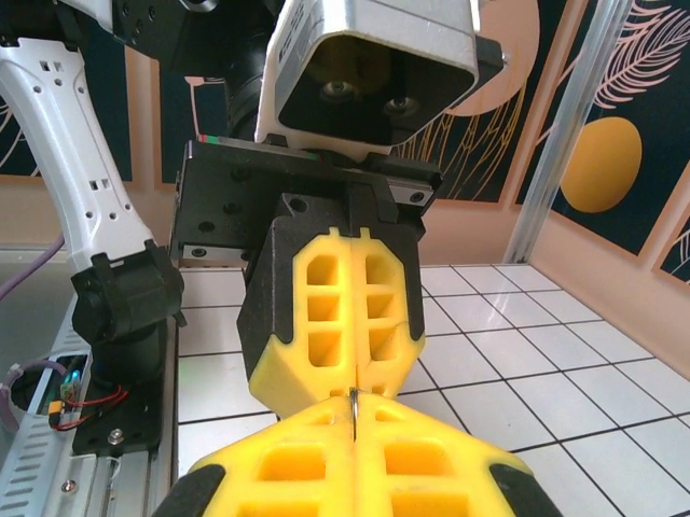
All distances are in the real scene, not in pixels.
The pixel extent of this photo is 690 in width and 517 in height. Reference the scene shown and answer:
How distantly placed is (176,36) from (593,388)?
62.0 cm

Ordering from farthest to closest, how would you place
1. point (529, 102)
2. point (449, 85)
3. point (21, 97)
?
1. point (529, 102)
2. point (21, 97)
3. point (449, 85)

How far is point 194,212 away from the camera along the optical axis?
0.144 metres

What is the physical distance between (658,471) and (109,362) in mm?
586

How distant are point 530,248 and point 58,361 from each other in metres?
0.894

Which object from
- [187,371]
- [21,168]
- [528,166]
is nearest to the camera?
[187,371]

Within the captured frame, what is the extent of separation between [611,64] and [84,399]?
0.962 m

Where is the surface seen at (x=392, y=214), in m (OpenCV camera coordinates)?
(0.017, -0.017, 0.146)

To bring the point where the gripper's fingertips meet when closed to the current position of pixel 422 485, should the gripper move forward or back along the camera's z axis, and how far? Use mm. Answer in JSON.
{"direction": "back", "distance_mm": 34}

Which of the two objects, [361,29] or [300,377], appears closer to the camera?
[361,29]

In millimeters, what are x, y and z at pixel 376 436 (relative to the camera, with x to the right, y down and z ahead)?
(5, 29, 71)

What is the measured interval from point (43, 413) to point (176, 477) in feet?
0.492

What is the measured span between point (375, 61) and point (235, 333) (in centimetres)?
49.4

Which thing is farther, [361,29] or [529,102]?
[529,102]

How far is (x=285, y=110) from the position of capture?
0.123 m

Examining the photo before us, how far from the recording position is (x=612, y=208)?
774mm

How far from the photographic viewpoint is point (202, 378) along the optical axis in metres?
0.471

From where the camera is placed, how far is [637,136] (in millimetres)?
731

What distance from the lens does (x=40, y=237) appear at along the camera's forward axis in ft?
2.154

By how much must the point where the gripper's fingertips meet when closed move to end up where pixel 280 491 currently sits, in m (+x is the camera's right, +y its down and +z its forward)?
(-0.011, -0.003, -0.035)

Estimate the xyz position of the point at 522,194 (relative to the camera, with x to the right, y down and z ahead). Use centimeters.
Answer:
(38.2, -14.8, 91.1)

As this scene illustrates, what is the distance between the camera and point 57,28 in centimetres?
34.2

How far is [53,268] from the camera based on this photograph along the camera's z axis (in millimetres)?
610

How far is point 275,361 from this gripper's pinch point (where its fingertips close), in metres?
0.034

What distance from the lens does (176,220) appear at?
0.483 feet

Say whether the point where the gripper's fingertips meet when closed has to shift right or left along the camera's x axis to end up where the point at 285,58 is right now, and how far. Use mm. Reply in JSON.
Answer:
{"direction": "left", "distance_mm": 18}

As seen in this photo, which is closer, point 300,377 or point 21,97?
point 300,377
